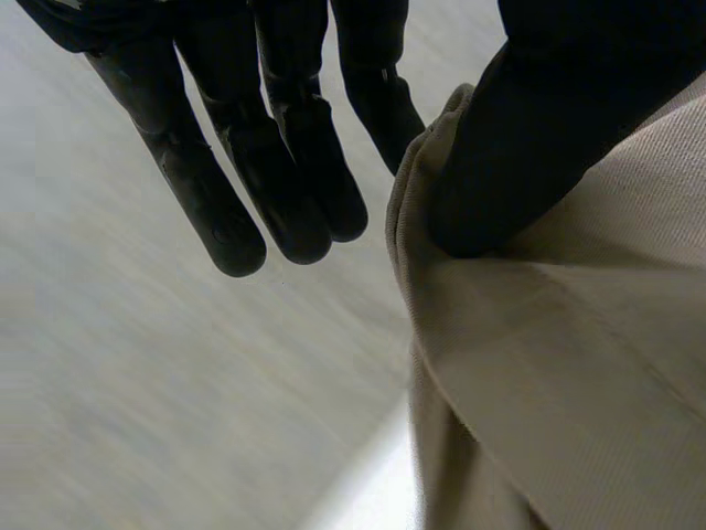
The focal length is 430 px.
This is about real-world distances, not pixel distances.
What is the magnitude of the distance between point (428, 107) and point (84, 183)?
0.459 m

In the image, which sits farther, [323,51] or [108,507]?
[323,51]

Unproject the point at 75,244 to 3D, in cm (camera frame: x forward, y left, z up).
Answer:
(46.2, 29.9, 2.6)

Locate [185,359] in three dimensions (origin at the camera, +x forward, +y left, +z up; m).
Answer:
(0.472, 0.184, -0.099)

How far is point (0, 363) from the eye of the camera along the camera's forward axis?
0.422m

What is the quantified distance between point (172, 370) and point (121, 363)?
5.1 cm

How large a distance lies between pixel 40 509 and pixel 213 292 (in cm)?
26.0

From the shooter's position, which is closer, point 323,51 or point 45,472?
point 45,472

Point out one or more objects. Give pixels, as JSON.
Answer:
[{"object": "fabric", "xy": [573, 363]}]

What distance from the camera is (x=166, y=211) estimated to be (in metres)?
0.496

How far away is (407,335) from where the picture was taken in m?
0.555

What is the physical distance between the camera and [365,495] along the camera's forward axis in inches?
18.32

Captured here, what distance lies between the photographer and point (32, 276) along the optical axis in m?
0.444

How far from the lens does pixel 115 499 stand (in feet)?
1.406

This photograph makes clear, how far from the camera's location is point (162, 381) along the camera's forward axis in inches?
18.17

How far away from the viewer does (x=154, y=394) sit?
457 mm

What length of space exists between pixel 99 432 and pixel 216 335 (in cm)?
14.7
